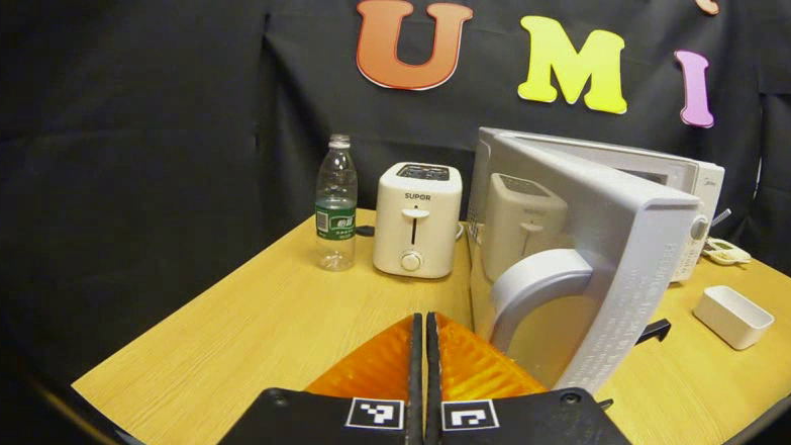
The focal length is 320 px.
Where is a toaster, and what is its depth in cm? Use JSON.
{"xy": [418, 232], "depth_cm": 43.6}
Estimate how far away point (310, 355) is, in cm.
26.1
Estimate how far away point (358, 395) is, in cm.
7.5
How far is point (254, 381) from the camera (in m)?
0.20
